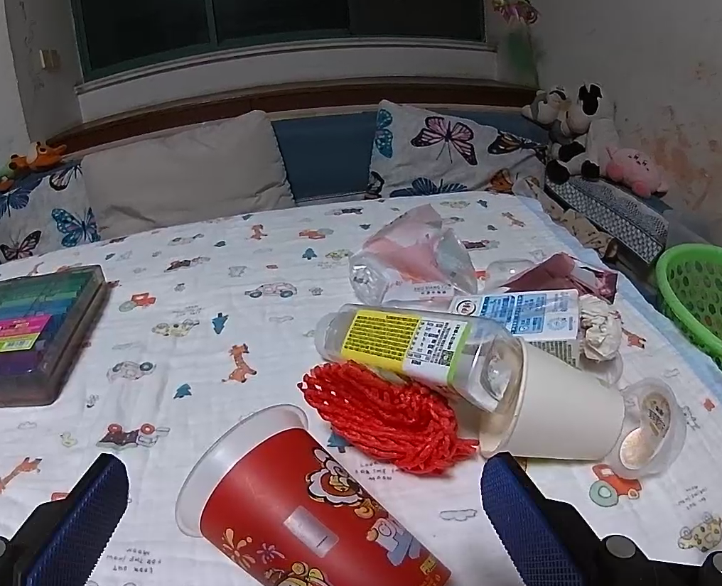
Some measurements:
Is the spot at pixel [446, 288] more than 80 centimetres from where the picture was taken?
No.
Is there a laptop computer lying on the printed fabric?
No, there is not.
camera to the toppled red cup at [311, 540] distance pls
Tell me briefly.
Roughly 15.6 centimetres.
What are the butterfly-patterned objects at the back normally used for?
Resting or leaning against
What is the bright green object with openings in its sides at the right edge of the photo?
It is a green plastic basket.
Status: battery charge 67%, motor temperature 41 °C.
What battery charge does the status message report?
67%
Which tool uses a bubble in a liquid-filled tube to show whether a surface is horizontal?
A spirit level
